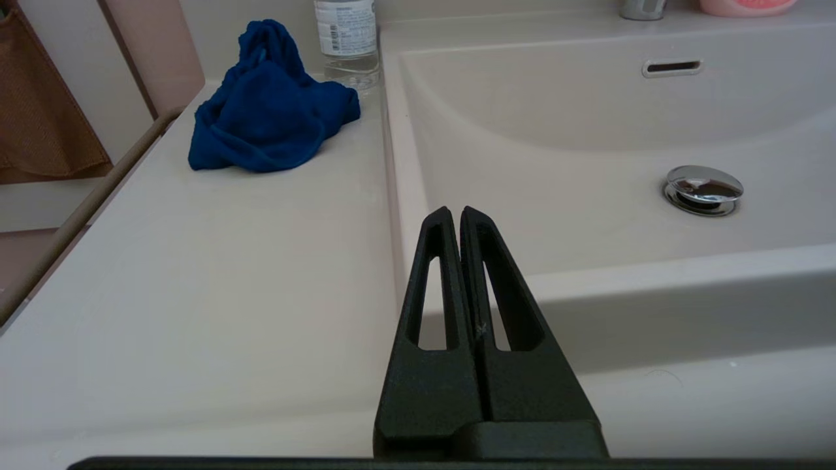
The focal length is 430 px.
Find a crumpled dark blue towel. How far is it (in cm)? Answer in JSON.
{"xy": [267, 114], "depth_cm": 35.0}
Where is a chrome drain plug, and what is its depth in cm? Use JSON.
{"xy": [704, 189], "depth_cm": 41.2}
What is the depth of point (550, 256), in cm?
35.0
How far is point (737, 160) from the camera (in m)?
0.455
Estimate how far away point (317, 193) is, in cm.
32.4
